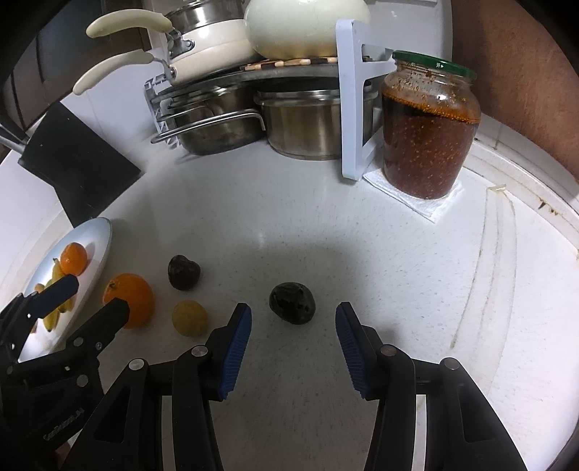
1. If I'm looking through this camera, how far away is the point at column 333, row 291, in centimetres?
about 15.7cm
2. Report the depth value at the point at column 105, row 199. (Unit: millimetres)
about 287mm
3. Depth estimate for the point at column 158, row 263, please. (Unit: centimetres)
about 19.4cm
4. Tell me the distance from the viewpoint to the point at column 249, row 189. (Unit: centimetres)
about 24.8cm
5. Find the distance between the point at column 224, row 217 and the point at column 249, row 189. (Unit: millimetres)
about 48mm
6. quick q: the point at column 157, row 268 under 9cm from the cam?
no
